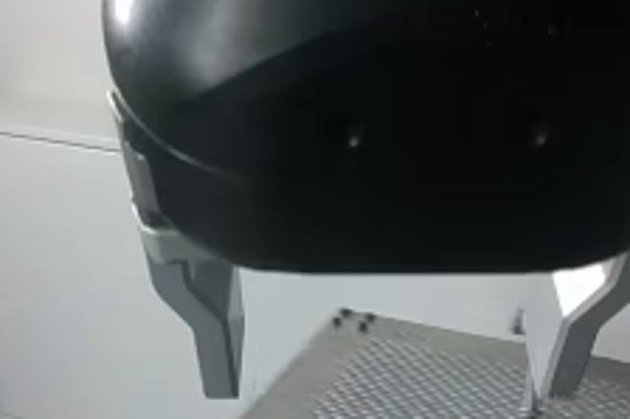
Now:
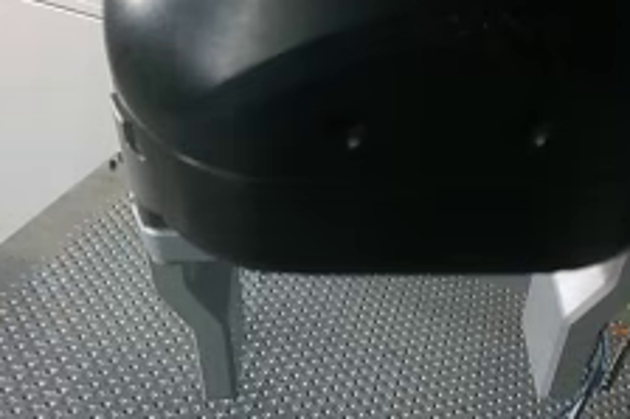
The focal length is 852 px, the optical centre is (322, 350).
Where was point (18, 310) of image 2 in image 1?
out of view
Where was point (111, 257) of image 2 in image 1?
out of view
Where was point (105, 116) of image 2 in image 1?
hidden
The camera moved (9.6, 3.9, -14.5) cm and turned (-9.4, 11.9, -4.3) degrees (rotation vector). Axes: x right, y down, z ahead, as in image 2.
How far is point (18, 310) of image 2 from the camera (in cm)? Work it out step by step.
Same point in image 1: out of view, so can't triangulate
Depth: about 81.6 cm
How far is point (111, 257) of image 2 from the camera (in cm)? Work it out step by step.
Same point in image 1: out of view, so can't triangulate
Depth: about 92.7 cm
